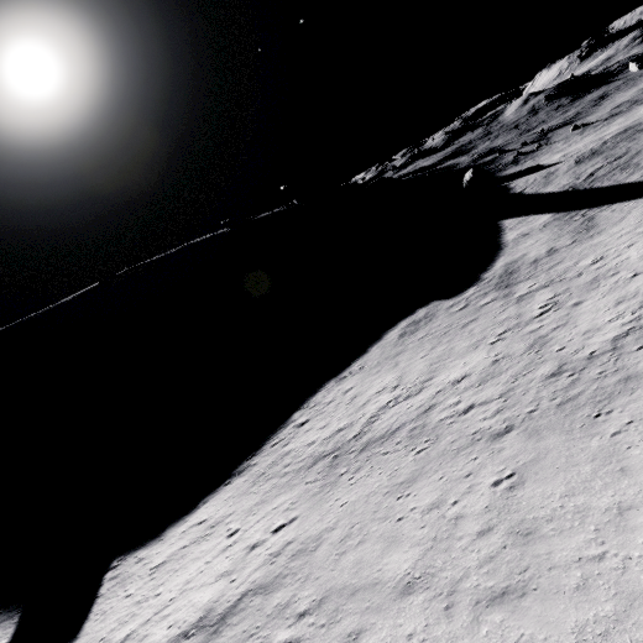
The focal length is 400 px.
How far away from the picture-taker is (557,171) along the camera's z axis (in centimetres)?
4946

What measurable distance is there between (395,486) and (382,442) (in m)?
3.66

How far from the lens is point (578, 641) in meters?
7.28

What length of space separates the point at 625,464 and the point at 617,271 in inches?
638

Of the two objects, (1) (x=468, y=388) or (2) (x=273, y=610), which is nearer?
(2) (x=273, y=610)

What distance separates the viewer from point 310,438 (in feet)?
77.8

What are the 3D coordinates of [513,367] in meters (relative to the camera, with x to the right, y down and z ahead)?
(8.88, 2.23, 18.29)

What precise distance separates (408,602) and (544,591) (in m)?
3.34

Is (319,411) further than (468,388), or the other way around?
(319,411)

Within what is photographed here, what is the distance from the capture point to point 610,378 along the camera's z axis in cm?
1405

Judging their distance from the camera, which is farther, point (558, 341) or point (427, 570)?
point (558, 341)

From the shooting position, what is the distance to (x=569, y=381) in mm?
15124

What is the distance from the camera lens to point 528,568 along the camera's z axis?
9.09 meters

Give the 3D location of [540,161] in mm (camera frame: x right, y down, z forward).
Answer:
(34723, -25017, 64373)

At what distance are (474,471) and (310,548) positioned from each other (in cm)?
656

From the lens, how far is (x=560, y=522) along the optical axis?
9.78 m

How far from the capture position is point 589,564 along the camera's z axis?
334 inches

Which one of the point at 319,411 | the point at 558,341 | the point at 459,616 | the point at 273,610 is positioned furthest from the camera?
the point at 319,411

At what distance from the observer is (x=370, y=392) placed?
24.7 meters

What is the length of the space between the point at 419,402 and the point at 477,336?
652 centimetres

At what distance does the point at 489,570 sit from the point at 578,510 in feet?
9.01

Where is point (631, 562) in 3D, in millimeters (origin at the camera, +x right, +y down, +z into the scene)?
(6493, 5077, 8110)

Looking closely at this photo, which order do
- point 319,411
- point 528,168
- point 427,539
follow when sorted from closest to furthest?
point 427,539, point 319,411, point 528,168
